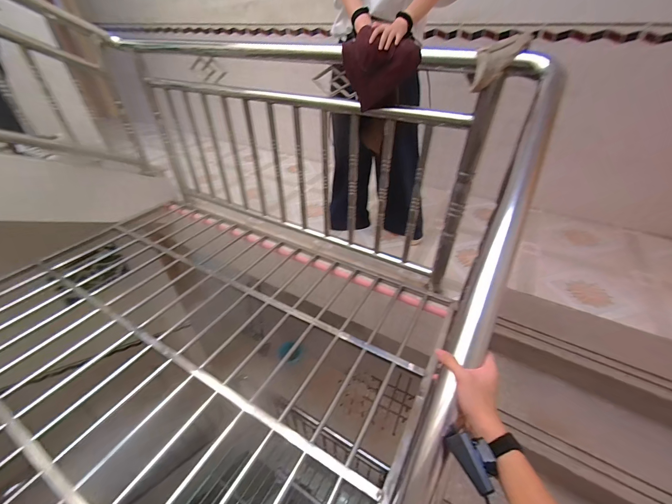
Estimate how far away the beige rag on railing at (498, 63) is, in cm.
78.2
